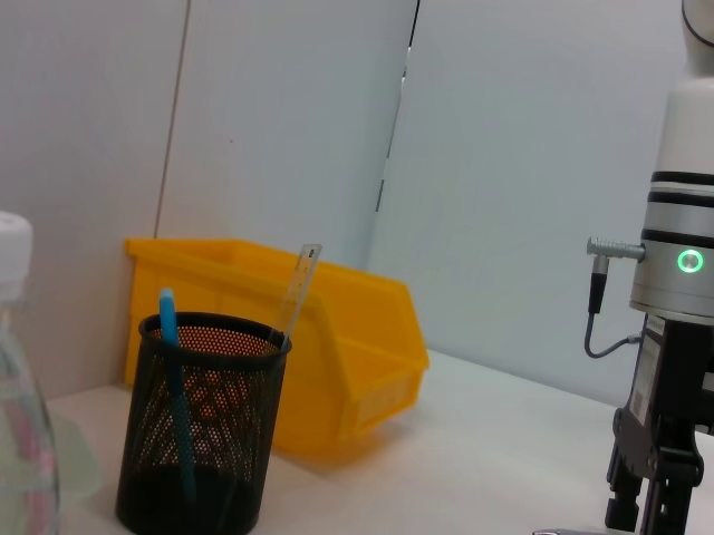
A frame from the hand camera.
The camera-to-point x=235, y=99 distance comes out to 0.60 m.
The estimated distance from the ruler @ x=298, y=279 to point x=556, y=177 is 0.52 m.
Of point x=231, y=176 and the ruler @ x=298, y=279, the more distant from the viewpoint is point x=231, y=176.
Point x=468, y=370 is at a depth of 0.81 m.
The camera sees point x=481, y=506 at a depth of 0.46 m.
